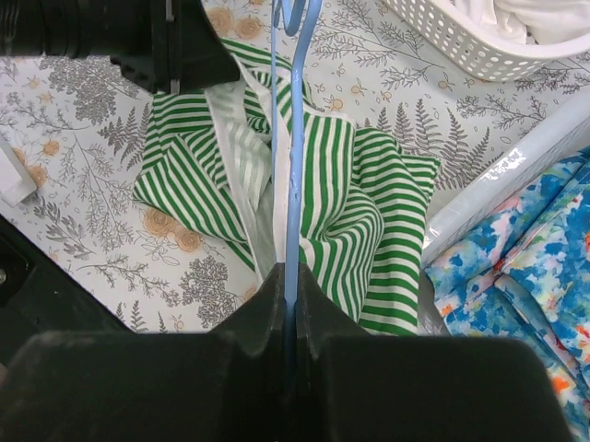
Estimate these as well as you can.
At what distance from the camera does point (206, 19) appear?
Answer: 0.269 metres.
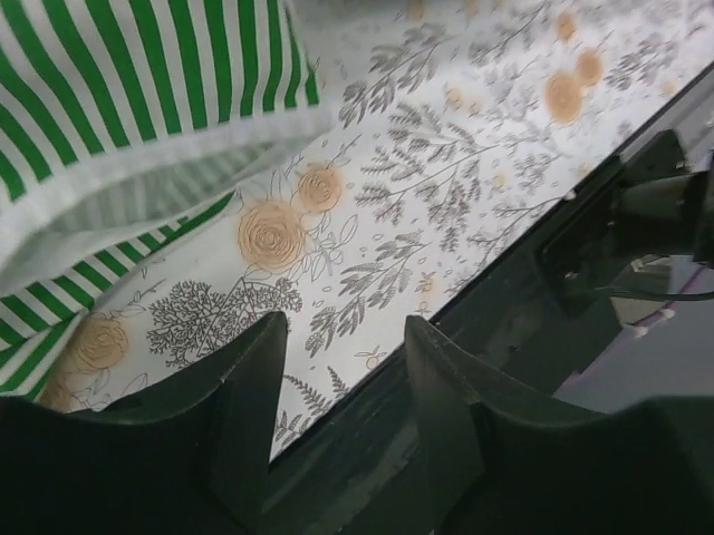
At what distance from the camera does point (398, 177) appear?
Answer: 0.288 metres.
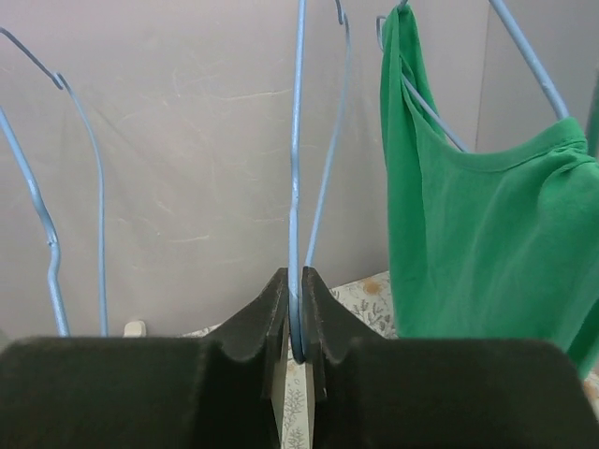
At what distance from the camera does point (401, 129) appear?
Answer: 0.334 metres.
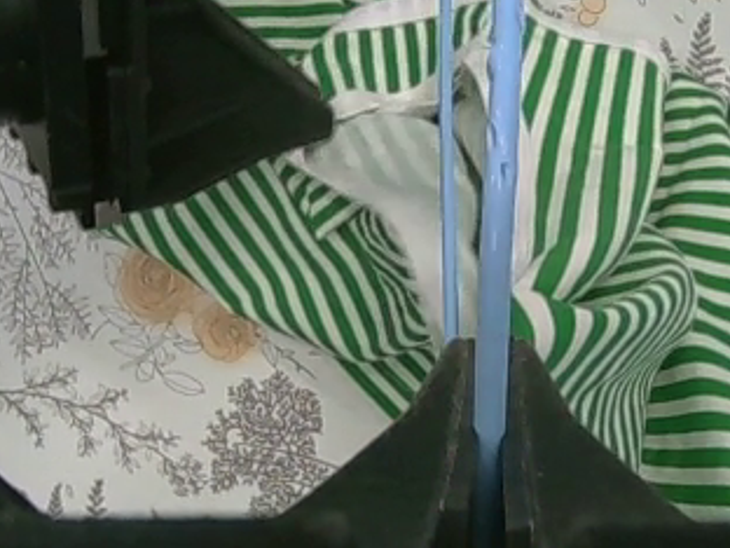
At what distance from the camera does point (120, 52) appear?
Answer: 0.251 metres.
